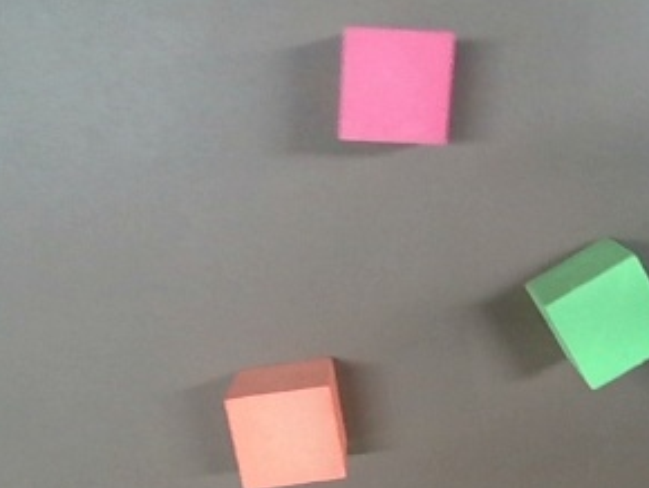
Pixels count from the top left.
the orange cube @ (x=287, y=424) camera distance - 50.9cm
the green cube @ (x=605, y=314) depth (from camera) - 49.5cm
pixel (x=173, y=251) depth value - 55.4cm
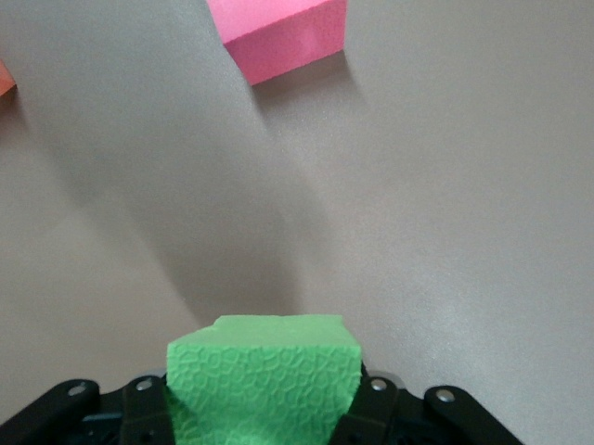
the green foam cube @ (x=263, y=380) camera distance - 10.9cm
pixel (x=205, y=386) depth (from camera) - 11.1cm
pixel (x=370, y=401) depth value - 10.5cm
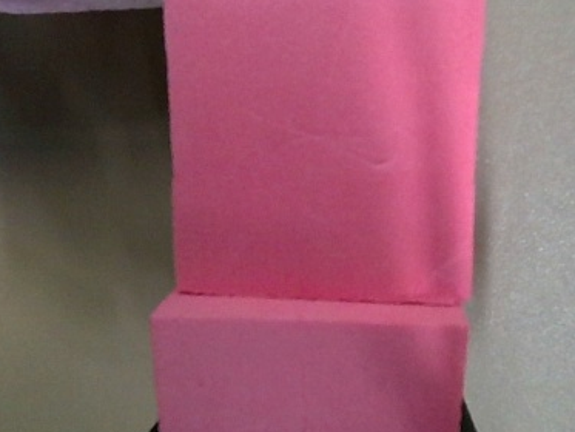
pixel (x=264, y=192) camera distance - 11.0cm
the red block @ (x=307, y=426) depth (from camera) - 11.4cm
pixel (x=121, y=51) depth value - 17.7cm
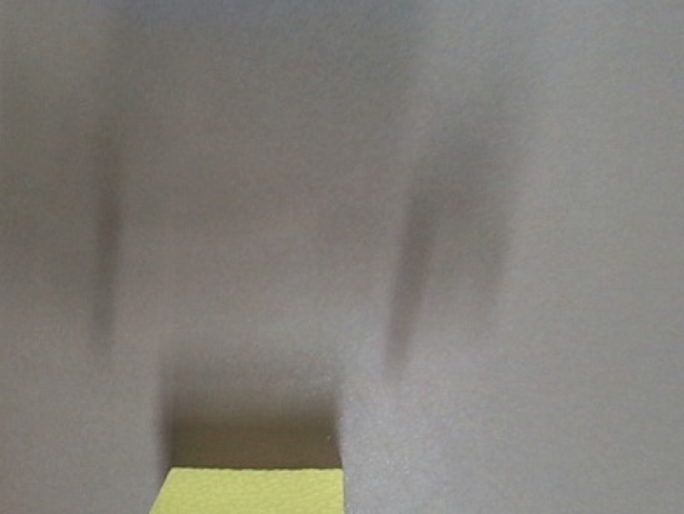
pixel (x=587, y=169) camera distance - 20.8cm
pixel (x=217, y=356) depth (from camera) - 21.5cm
pixel (x=375, y=247) depth value - 21.0cm
